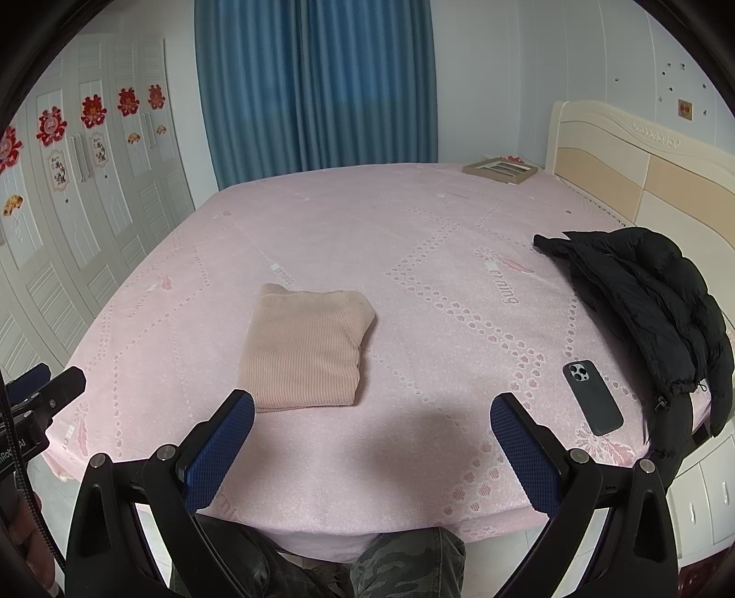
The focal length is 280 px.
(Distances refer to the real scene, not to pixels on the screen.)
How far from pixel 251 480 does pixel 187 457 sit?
31.5 centimetres

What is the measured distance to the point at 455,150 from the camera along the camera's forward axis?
198.4 centimetres

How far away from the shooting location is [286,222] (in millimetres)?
925

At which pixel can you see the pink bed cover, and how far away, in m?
[414, 258], 0.689 m

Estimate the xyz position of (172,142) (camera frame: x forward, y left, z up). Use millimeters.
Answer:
(1693, 1765, 1515)

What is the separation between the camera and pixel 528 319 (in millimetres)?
503

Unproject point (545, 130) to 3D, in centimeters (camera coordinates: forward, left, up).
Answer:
(145.9, -127.3, 133.7)

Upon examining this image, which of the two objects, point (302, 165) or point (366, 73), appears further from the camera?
point (302, 165)

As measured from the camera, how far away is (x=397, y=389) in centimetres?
41.0

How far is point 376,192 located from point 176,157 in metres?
2.110

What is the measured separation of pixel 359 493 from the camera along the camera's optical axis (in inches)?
11.58

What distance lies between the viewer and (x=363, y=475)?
1.022 feet

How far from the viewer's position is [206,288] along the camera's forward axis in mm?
661

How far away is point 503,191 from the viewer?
3.635 ft

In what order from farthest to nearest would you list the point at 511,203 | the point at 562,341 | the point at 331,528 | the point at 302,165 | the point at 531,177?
1. the point at 302,165
2. the point at 531,177
3. the point at 511,203
4. the point at 562,341
5. the point at 331,528

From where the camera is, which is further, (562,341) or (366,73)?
(366,73)

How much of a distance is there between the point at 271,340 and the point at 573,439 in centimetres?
49.4

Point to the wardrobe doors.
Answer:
(92, 207)

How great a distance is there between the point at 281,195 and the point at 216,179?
143.1cm
